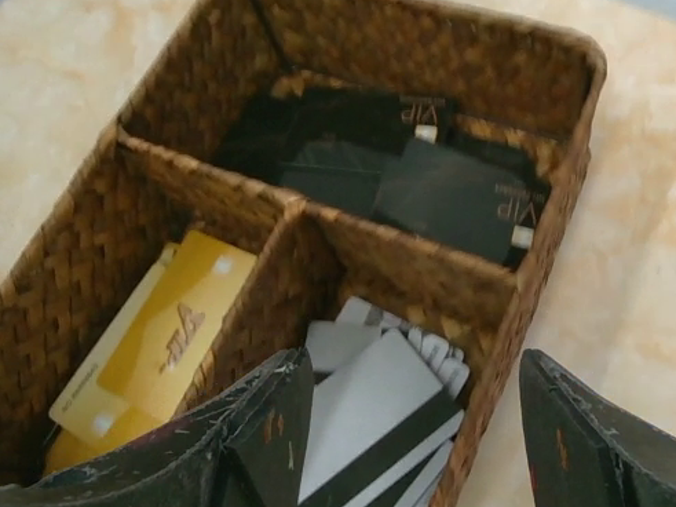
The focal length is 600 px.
how far sideways is the wicker basket at (282, 26) from the tool tip
Just about 7.2cm to the left.

What distance is the wicker basket at (282, 26) from the camera at?
31.7cm, roughly.

